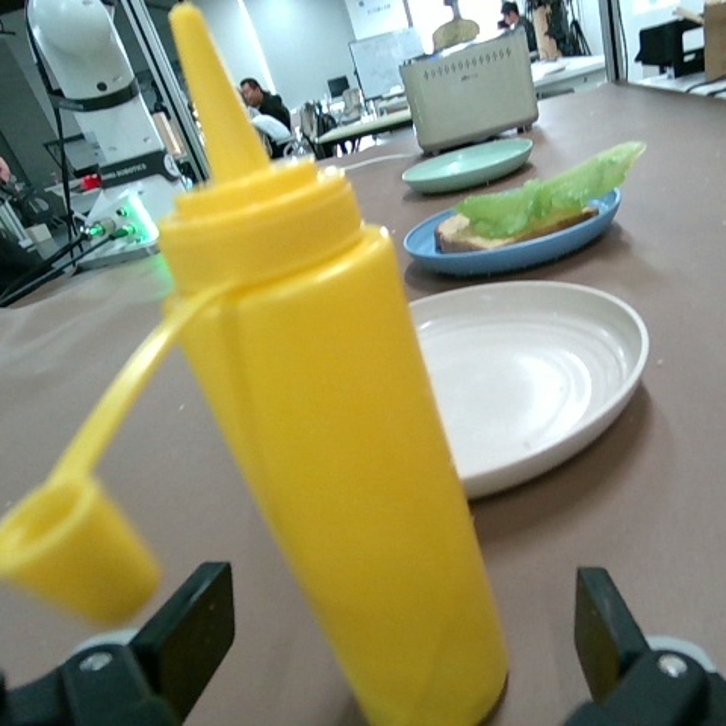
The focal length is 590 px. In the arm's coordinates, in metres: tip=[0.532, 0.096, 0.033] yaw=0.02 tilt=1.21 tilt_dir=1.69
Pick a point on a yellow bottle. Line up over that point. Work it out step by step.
Yellow bottle: pixel (304, 356)
Where the gripper would land: (446, 664)
Error right in the image ≈ 0.007 m, ignoring height (the point only appears left of the landing spot because of the viewpoint)
Error up in the image ≈ -0.027 m, ignoring height (the point only appears above the landing spot because of the viewpoint)
Image right, in the arm's axes = (cos(yaw), sin(yaw)) = (cos(0.02), sin(0.02)) = (1.000, 0.020)
Image up, in the arm's axes = (-sin(yaw), cos(yaw)) = (-0.020, 1.000)
Move = error right * image right + error up * image up = 0.007 * (1.000, 0.020) + (-0.027) * (-0.020, 1.000) = (0.008, -0.027) m
New position = tip + move = (0.532, 0.096) + (0.008, -0.027) = (0.540, 0.069) m
Distance to move = sqrt(0.008^2 + (-0.027)^2) = 0.028 m
Lined up before the move (within 0.02 m)? 0.028 >= 0.02, so no
